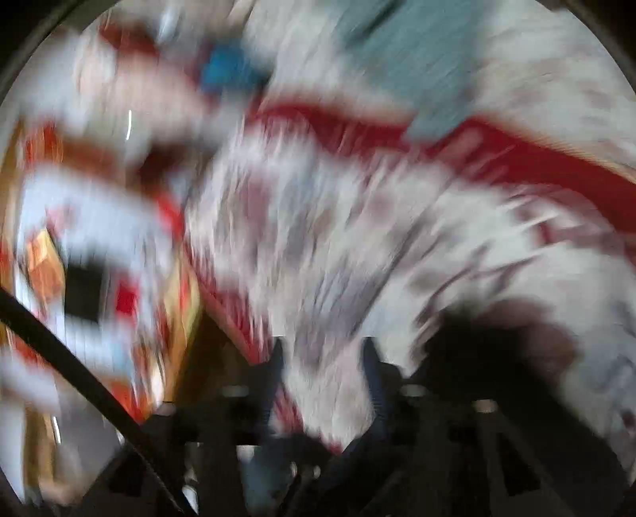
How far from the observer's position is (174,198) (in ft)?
3.993

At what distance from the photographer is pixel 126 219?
1436 millimetres

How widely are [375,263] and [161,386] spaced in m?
1.159

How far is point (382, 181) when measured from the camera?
0.985 ft

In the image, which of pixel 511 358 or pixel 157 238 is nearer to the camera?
pixel 511 358

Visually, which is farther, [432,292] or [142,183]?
[142,183]

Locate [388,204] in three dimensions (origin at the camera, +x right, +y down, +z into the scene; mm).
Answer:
(82, -92, 275)

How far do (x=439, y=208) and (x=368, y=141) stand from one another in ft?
0.713

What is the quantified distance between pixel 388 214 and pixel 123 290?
89.59 inches

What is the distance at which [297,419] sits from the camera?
0.245 meters

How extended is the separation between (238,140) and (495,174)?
56.7 centimetres

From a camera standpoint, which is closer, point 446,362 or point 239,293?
point 446,362

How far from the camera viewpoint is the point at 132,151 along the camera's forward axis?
117.4 centimetres

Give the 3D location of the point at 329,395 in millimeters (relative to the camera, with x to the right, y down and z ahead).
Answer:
(10, 116, 230)

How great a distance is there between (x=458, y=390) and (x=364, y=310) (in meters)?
0.120

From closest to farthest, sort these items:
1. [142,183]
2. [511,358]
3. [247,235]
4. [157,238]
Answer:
[511,358]
[247,235]
[142,183]
[157,238]

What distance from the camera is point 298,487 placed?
0.155 meters

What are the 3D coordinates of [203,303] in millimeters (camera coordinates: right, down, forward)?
(-371, 70, 718)

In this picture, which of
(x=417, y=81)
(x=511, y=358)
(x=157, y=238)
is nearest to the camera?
(x=511, y=358)

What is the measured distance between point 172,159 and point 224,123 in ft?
1.192

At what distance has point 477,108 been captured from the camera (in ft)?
0.632

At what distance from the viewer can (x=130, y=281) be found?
166.2 cm

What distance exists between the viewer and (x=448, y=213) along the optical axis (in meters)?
0.214
